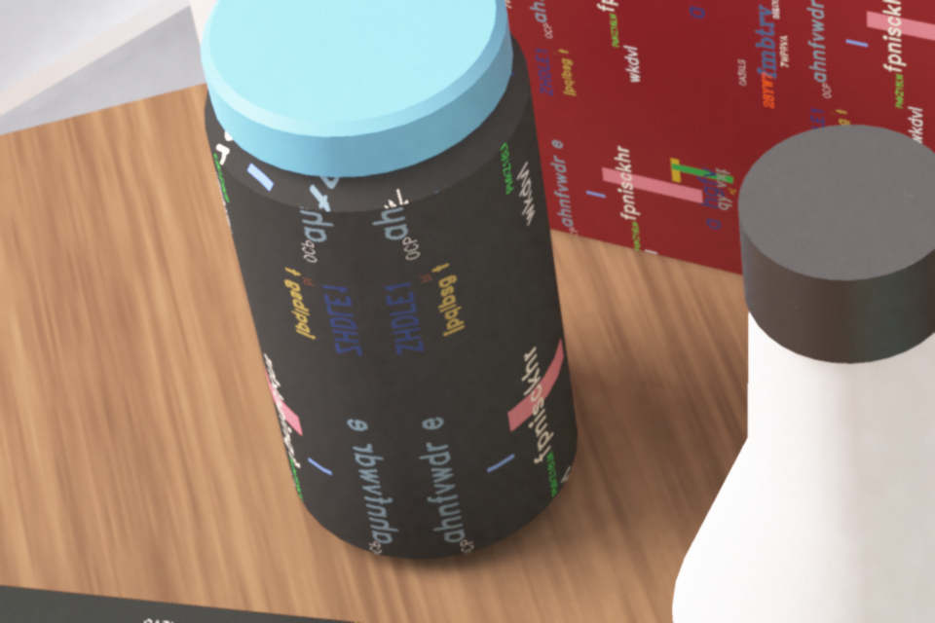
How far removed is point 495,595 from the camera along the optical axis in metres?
0.658

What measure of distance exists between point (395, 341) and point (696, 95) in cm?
11.1

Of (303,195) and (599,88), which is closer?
(303,195)

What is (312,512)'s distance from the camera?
670 millimetres

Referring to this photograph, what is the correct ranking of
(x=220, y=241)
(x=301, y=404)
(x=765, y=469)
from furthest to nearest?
1. (x=220, y=241)
2. (x=301, y=404)
3. (x=765, y=469)

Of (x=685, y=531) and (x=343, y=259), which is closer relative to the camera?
(x=343, y=259)

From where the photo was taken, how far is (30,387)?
71.6 centimetres

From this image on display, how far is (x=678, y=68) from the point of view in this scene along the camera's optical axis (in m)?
0.670

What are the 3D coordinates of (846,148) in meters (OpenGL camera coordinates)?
(0.053, 0.023, -0.413)

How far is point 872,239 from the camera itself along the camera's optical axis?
1.315ft

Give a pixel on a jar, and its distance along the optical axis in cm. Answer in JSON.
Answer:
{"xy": [395, 262], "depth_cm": 58.9}

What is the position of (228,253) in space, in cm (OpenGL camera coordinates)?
(-6.0, 1.5, -74.0)

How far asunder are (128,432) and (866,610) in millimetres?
297

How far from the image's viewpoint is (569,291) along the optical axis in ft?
2.354

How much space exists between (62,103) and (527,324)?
1.446 metres

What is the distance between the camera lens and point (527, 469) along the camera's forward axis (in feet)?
2.135

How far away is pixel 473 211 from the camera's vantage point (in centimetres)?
58.8

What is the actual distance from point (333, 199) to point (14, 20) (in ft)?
3.958
